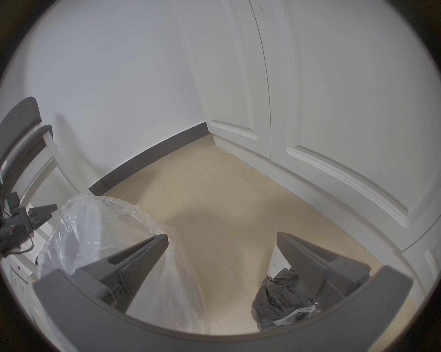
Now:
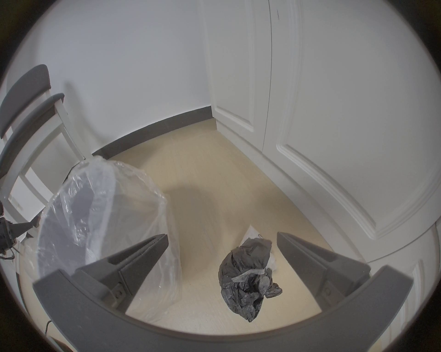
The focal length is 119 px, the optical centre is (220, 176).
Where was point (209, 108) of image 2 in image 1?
[204, 124]
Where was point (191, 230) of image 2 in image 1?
[206, 260]
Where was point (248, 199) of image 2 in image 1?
[265, 214]
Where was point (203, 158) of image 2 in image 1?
[206, 177]
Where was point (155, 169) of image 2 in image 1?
[157, 196]
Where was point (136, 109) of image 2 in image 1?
[131, 136]
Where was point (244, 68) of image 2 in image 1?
[235, 74]
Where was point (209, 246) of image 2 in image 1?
[231, 275]
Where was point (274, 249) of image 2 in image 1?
hidden
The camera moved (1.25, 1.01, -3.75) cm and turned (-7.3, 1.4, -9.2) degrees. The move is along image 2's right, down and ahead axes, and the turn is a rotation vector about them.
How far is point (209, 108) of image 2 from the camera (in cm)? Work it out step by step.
Same point in image 1: (204, 124)
Lens distortion: too large to triangulate
Estimated depth ≈ 75.1 cm
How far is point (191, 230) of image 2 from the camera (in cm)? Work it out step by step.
Same point in image 1: (206, 260)
Lens distortion: too large to triangulate
Estimated depth ≈ 30.1 cm
